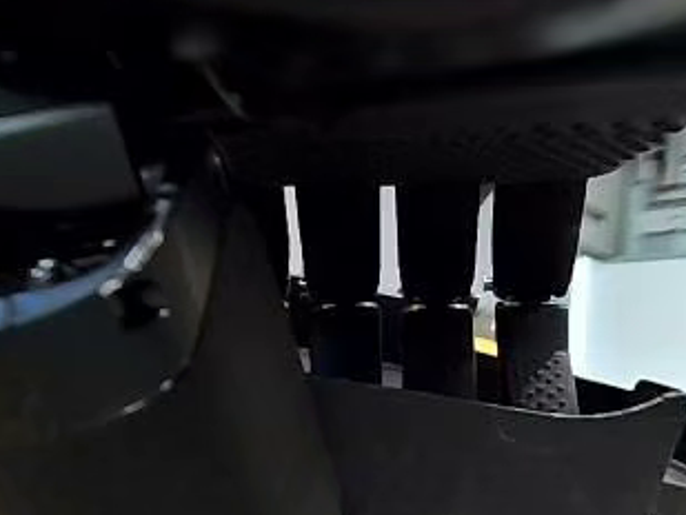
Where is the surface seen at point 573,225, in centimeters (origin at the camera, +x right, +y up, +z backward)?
(3.7, 0.5, -10.6)

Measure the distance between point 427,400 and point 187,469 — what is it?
0.095ft

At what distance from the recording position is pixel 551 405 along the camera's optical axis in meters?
0.101

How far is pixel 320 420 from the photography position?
0.072 meters

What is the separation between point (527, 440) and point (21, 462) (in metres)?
0.054

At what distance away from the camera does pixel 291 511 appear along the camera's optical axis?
0.062 metres

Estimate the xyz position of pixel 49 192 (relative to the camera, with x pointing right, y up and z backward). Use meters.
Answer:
(-0.025, 0.005, -0.058)

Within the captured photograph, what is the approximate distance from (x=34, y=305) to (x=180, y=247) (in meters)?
0.012

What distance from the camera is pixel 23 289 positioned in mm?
58

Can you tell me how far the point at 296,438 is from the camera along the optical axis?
0.064 m

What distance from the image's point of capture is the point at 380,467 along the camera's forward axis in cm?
7.5

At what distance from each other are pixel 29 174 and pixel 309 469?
0.037m

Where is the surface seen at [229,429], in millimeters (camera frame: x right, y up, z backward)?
(-10, -15, -59)

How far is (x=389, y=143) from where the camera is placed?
0.067 metres

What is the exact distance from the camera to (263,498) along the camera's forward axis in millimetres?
60

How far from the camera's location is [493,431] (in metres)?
0.076

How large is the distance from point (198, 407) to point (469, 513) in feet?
0.128
